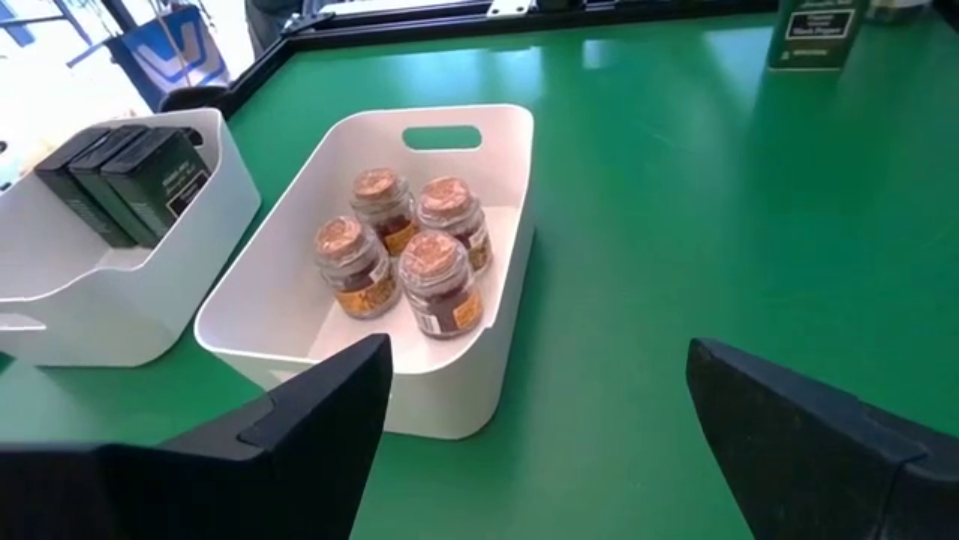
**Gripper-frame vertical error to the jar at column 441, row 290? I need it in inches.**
1.6 inches down.

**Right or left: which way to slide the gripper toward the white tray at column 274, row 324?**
Left.

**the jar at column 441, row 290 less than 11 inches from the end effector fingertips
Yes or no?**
Yes.

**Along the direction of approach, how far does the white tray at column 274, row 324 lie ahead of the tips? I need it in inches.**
6.0 inches.

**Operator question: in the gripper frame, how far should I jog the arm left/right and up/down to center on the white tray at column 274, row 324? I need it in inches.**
5.1 inches left / 2.6 inches down.

